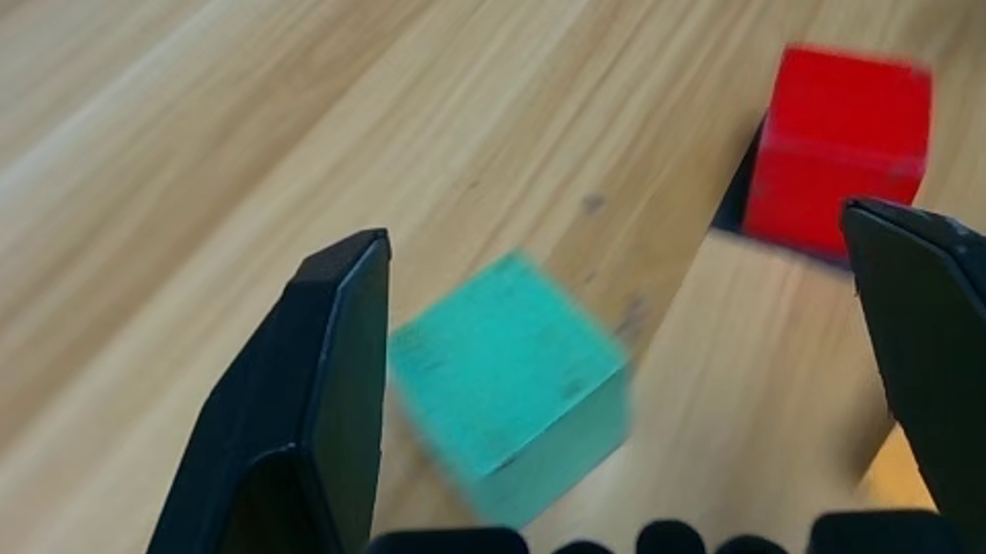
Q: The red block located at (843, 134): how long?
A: approx. 5.5 cm
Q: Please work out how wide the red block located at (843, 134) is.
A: approx. 3.9 cm
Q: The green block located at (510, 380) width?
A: approx. 4.5 cm
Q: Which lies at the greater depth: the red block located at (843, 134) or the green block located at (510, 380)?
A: the red block
